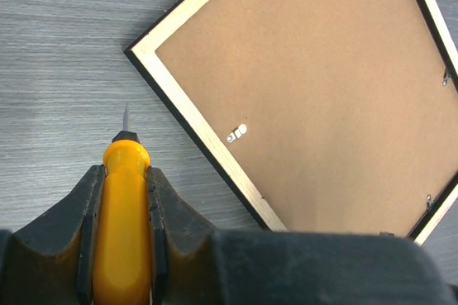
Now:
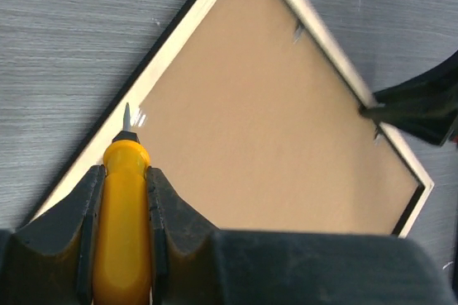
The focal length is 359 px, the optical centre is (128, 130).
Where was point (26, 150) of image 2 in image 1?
[38, 132]
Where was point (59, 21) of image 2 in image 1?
[68, 10]
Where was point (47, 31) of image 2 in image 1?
[57, 19]
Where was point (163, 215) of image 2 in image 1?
on the gripper
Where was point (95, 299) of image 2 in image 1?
on the gripper
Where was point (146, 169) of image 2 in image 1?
on the gripper
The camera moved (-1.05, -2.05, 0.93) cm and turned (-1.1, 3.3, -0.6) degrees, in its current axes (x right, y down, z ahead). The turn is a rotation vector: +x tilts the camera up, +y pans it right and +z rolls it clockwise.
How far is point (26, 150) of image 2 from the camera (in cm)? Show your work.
Match in image 1: (38, 132)
Lens distortion: small
Without the rotation = (38, 132) rotated by (1.1, -3.3, 0.6) degrees = (16, 124)
Disparity in y = 124 − 150 = -26 px
Pixels from centre = 124 − 130 = -6 px
Depth = (focal length × move down − pixels from centre × move ahead) / disparity = (359 × (-2.05) − (-6) × 0.93) / (-26) = (-735.95 − (-5.58)) / (-26) = -730.37 / (-26) = 28.1 cm
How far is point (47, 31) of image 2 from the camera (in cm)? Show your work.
Match in image 1: (57, 19)
Lens distortion: small
Without the rotation = (57, 19) rotated by (1.1, -3.3, 0.6) degrees = (36, 9)
Disparity in y = 9 − 31 = -22 px
Pixels from centre = 9 − 130 = -121 px
Depth = (focal length × move down − pixels from centre × move ahead) / disparity = (359 × (-2.05) − (-121) × 0.93) / (-22) = (-735.95 − (-112.53)) / (-22) = -623.42 / (-22) = 28.3 cm
